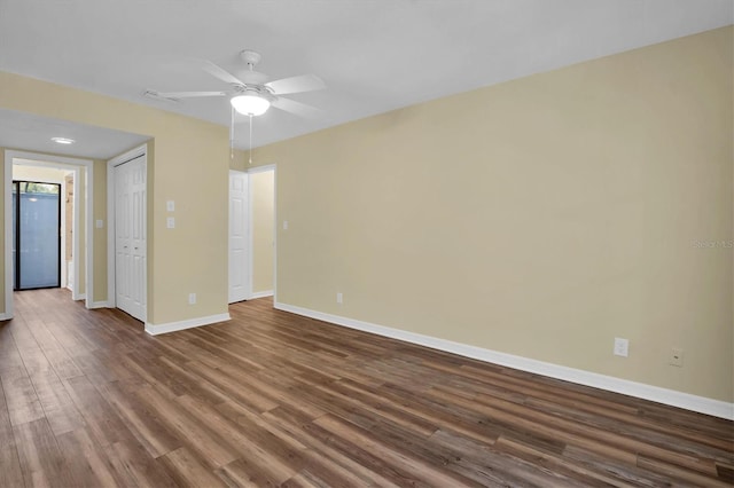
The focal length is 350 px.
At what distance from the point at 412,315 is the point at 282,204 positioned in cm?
253

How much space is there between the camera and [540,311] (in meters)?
2.88

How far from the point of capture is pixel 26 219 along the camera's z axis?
6.60 meters

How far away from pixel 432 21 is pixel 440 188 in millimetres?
1563

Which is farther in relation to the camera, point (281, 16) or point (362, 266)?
point (362, 266)

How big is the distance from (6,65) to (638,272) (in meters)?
5.01

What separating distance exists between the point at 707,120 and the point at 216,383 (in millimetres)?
3853

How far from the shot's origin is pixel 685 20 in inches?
84.3

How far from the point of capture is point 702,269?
229 cm

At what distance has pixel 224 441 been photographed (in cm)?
193

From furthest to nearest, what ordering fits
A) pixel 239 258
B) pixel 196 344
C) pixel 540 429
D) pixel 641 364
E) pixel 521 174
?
pixel 239 258 → pixel 196 344 → pixel 521 174 → pixel 641 364 → pixel 540 429

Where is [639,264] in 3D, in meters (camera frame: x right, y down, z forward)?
(1.94, 0.14, 2.49)

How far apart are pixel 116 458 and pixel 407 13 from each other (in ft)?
9.59

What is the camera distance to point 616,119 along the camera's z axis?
2.55 m

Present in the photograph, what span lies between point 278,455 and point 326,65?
2.67 m

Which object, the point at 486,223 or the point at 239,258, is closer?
the point at 486,223

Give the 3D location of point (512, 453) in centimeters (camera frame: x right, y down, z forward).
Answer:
(77, 111, 186)

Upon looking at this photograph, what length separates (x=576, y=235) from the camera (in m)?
2.72

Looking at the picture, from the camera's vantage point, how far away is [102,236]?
17.1 feet

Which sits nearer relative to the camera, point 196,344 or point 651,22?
point 651,22

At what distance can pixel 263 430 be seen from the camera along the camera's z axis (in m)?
2.04

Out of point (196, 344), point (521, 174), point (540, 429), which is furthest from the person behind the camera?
point (196, 344)

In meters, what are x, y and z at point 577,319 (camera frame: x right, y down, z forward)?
(1.64, 0.58, 2.72)
